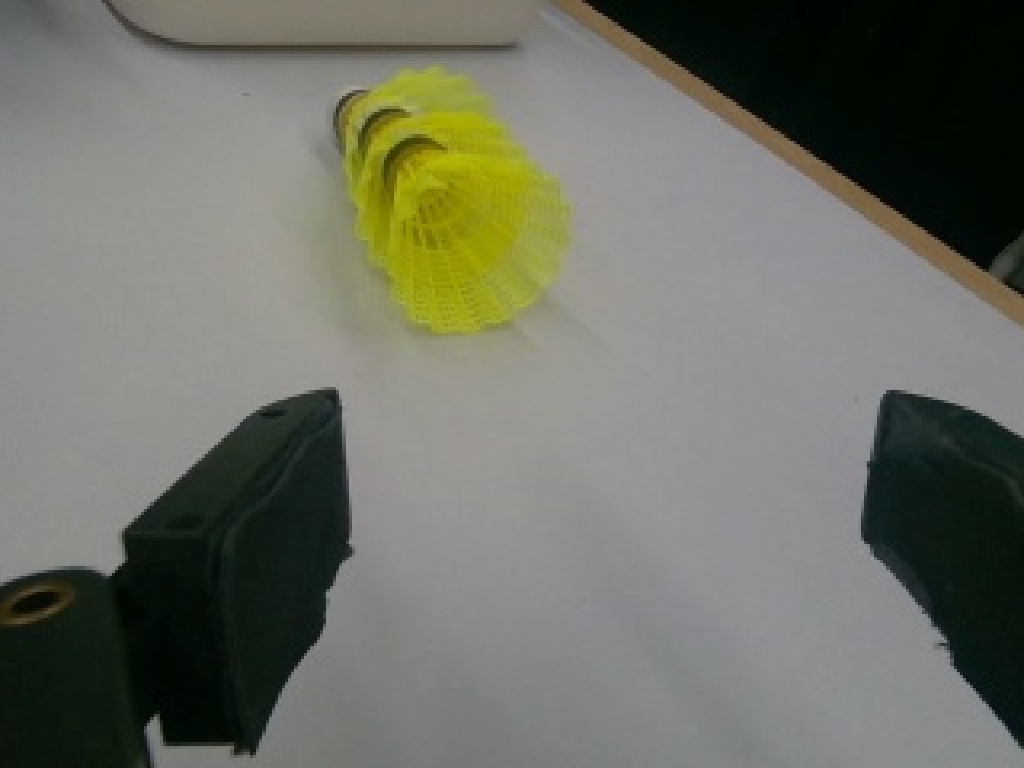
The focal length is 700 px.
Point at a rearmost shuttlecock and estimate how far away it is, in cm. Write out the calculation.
Position in the image: (465, 212)
Edge pixels: (366, 240), (526, 160)
Apparent span = √((526 − 366)² + (240 − 160)²) = 179 px
Physical span ≈ 6.2 cm
Distance from the camera = focal length × physical span ÷ apparent span = 700 × 6.2 ÷ 179 = 24.2 cm
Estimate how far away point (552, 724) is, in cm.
16.0
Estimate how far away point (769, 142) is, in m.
0.517
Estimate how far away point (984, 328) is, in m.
0.368
